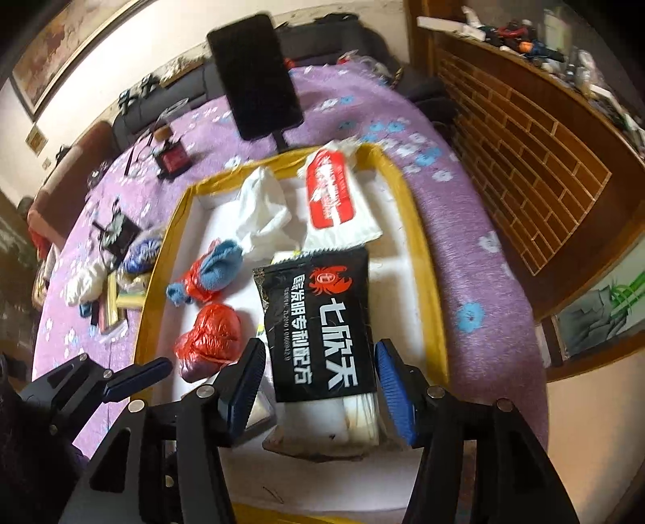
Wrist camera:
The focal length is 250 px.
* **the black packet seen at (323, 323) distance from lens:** 12.3cm.
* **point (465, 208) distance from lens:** 19.8cm.
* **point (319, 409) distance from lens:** 10.0cm.
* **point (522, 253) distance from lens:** 68.5cm.
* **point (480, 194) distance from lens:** 84.9cm.
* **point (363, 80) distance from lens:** 35.1cm.
